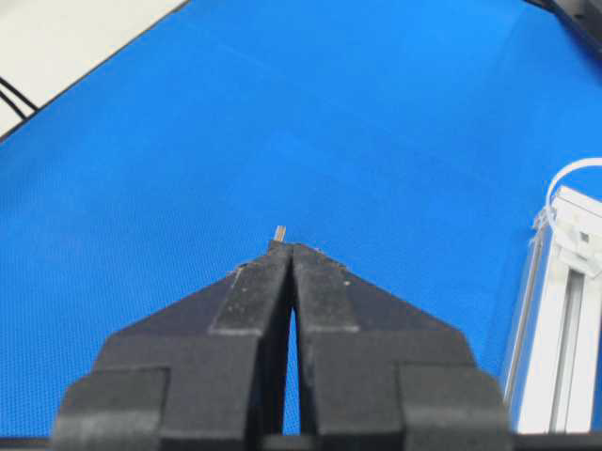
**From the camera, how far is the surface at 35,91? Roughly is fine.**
32 centimetres

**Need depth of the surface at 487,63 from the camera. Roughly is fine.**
43 centimetres

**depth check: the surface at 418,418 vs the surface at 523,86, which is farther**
the surface at 523,86

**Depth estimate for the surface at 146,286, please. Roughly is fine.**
26 centimetres

